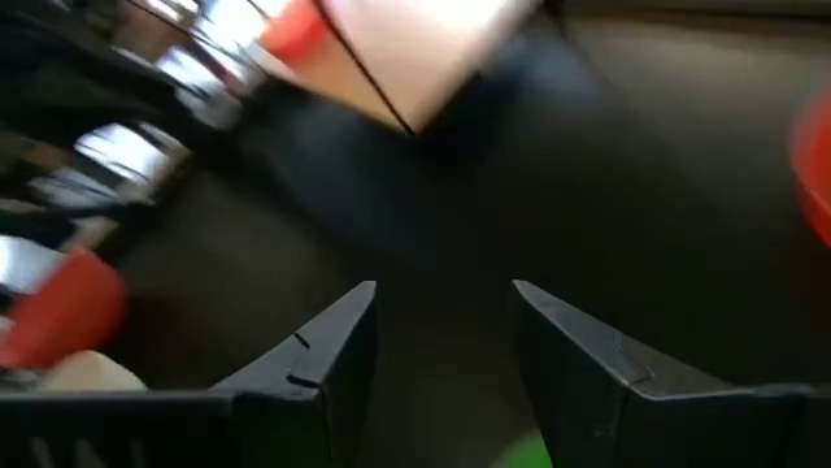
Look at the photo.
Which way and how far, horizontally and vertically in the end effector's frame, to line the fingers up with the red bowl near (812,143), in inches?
You'd move 8.0 in right and 0.9 in up.
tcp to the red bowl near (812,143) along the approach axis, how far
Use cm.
I'd say 13.1 cm.
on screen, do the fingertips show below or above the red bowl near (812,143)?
The fingertips appear below the red bowl near (812,143) in the photo.
